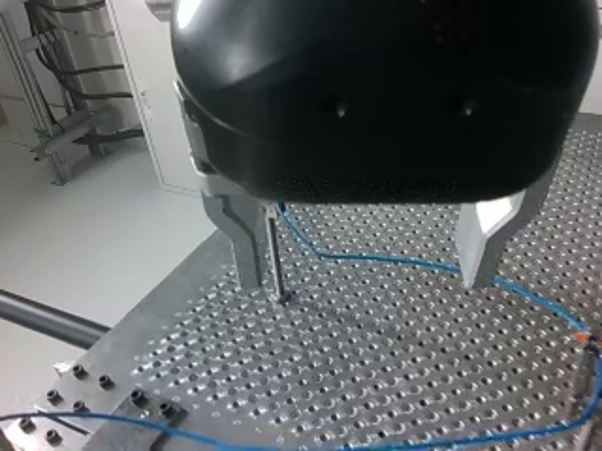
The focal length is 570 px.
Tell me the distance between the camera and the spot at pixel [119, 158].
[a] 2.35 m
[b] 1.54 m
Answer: [a]
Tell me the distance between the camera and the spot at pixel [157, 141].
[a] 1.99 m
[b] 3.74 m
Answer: [a]
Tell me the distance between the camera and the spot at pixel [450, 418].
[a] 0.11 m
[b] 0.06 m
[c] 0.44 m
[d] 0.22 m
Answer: [c]
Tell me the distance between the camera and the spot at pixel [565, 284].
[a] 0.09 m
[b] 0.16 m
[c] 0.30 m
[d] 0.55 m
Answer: [d]
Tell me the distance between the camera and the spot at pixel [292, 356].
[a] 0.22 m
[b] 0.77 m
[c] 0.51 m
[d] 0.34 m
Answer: [c]
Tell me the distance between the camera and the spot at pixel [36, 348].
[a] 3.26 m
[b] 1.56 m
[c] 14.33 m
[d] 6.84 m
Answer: [b]
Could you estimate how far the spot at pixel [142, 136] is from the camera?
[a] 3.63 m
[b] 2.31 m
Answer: [b]
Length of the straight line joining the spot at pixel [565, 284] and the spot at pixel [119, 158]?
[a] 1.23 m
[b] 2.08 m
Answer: [b]
